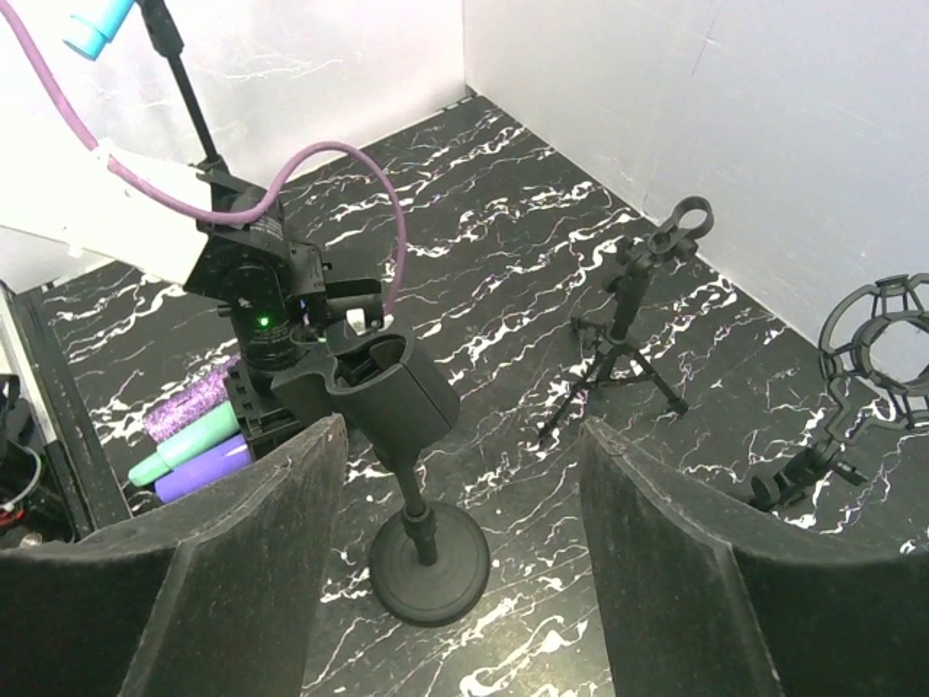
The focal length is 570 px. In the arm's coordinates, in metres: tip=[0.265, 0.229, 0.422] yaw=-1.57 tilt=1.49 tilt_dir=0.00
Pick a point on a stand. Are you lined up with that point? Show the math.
Stand: at (611, 341)
Where the gripper would land if it went straight down: (467, 661)
Error right in the picture ≈ 0.136 m
Error up in the picture ≈ 0.256 m
Picture right, in the arm's axes = (cos(yaw), sin(yaw)) = (cos(-1.57), sin(-1.57)) = (0.001, -1.000)
Picture up, in the arm's axes = (-sin(yaw), cos(yaw)) = (1.000, 0.001)
Move = error right × picture right + error up × picture up = 0.136 × (0.001, -1.000) + 0.256 × (1.000, 0.001) = (0.256, -0.136) m
New position = tip + move = (0.265, 0.229) + (0.256, -0.136) = (0.521, 0.093) m
Length of the move = √(0.256² + (-0.136)²) = 0.290 m
Lined up (within 0.02 m)? 0.290 ≥ 0.02, so no
